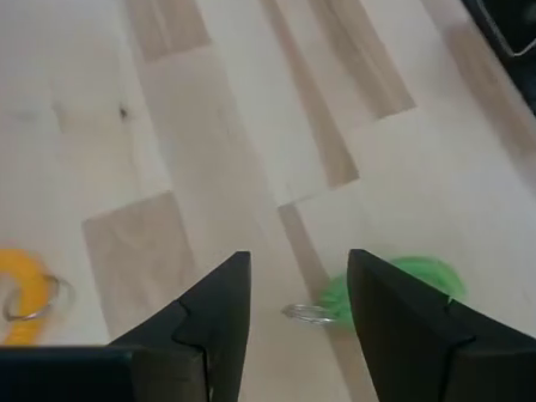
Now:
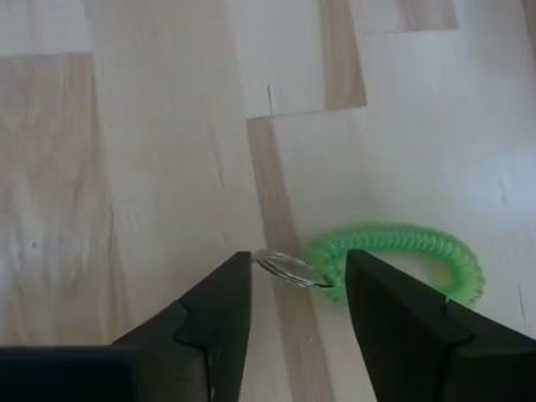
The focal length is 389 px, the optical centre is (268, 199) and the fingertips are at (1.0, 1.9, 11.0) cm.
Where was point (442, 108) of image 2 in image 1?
[419, 165]
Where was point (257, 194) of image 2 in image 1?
[295, 258]
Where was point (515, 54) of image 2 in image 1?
[467, 111]
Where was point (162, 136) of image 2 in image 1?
[225, 233]
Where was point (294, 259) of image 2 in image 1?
[313, 306]
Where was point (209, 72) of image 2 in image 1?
[246, 183]
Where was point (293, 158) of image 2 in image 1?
[316, 228]
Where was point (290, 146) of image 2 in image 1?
[312, 220]
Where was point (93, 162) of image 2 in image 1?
[189, 261]
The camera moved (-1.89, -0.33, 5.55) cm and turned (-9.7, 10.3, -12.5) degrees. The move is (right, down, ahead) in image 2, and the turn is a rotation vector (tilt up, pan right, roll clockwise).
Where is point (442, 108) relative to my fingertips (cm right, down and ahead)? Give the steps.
Same point in image 1: (419, 165)
Lens distortion: small
Corrected for the turn = (419, 165) rotated by (9.7, -10.3, 12.5) degrees = (356, 126)
Parallax in x = 356 - 442 = -86 px
Pixels from centre = 356 - 268 = 88 px
Depth = (focal length * move right - pixels from centre * move ahead) / parallax = (389 * (-1.89) - 88 * 5.55) / (-86) = (-735.21 - 488.4) / (-86) = -1223.61 / (-86) = 14.2 cm
Right of the camera = (x - centre x) * depth / focal length = (442 - 268) * 14.2 / 389 = 6.4 cm
Down from the camera = (y - centre y) * depth / focal length = (108 - 199) * 14.2 / 389 = -3.3 cm
From the fingertips = (right, down, depth) - fingertips = (6.4, -3.3, 14.2) - (1.0, 1.9, 11.0) = (5.4, -5.2, 3.2) cm
Is that point where the fingertips would close? no
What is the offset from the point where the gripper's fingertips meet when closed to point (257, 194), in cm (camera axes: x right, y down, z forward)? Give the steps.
Same point in image 1: (295, 258)
Lens distortion: small
Corrected for the turn = (295, 258) rotated by (9.7, -10.3, 12.5) degrees = (219, 189)
Parallax in x = 219 - 257 = -38 px
Pixels from centre = 219 - 268 = -49 px
Depth = (focal length * move right - pixels from centre * move ahead) / parallax = (389 * (-1.89) - (-49) * 5.55) / (-38) = (-735.21 - (-271.95)) / (-38) = -463.26 / (-38) = 12.2 cm
Right of the camera = (x - centre x) * depth / focal length = (257 - 268) * 12.2 / 389 = -0.3 cm
Down from the camera = (y - centre y) * depth / focal length = (194 - 199) * 12.2 / 389 = -0.2 cm
From the fingertips = (right, down, depth) - fingertips = (-0.3, -0.2, 12.2) - (1.0, 1.9, 11.0) = (-1.3, -2.1, 1.2) cm
Is that point where the fingertips would close? no
